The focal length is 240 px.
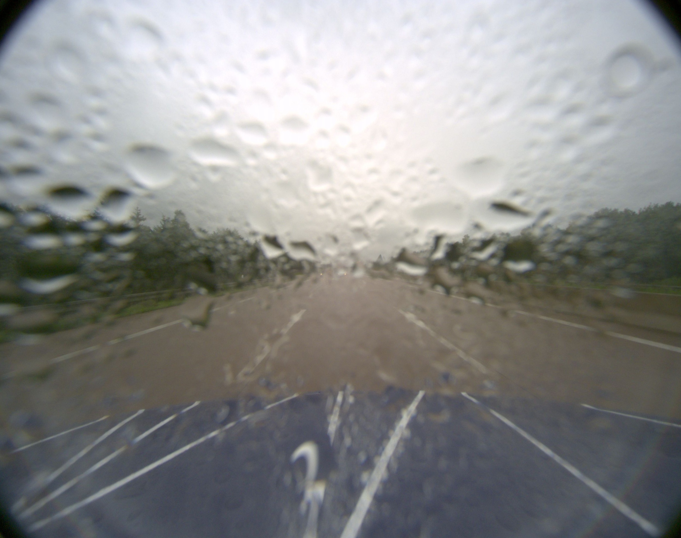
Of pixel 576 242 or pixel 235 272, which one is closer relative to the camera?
pixel 235 272

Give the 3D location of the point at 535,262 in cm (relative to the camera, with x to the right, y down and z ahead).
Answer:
(5406, -271, 6668)

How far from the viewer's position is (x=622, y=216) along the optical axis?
160ft

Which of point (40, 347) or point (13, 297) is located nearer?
point (40, 347)

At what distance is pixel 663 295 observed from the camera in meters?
5.43

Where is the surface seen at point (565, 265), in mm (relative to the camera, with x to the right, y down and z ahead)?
(53447, -1549, 57117)

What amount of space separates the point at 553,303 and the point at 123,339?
12710 mm

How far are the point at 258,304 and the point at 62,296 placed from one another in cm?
2366

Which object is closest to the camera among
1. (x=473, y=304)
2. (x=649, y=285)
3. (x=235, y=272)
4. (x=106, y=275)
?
(x=649, y=285)

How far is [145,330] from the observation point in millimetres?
7309

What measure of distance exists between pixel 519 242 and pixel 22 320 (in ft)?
310

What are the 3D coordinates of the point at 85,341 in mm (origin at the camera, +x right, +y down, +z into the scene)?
(-6654, 1820, 6206)

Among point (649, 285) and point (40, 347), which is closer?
point (649, 285)

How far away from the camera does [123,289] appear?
2715cm

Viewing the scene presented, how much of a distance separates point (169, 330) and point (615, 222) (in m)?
75.8

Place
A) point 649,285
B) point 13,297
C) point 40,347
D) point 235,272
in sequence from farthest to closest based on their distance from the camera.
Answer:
point 235,272 → point 13,297 → point 40,347 → point 649,285

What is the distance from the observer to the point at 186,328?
291 inches

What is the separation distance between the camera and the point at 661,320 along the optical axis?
16.7 feet

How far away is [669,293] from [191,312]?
14474 mm

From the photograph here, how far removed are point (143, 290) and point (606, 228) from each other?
83042 mm

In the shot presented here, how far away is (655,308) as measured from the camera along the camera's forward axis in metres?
5.23

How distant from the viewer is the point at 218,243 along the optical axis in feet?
152

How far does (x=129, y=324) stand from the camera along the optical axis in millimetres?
8231
